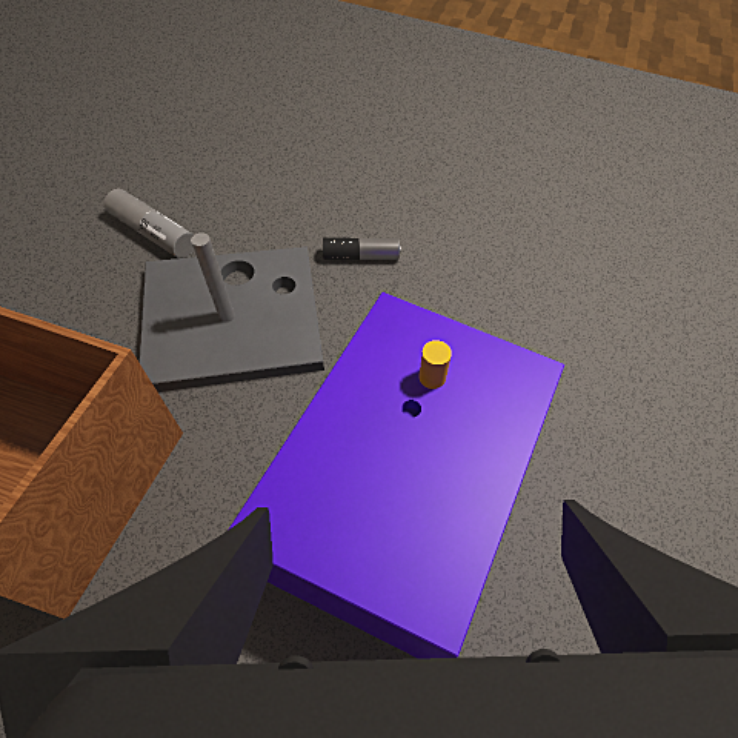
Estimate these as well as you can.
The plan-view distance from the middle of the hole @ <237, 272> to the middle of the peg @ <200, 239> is 3.4cm.
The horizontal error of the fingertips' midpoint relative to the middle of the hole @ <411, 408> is 8.1cm.
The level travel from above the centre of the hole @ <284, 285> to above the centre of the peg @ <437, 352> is 12.6cm.
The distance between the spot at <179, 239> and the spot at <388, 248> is 13.1cm.
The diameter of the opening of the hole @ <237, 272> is 2.1cm.
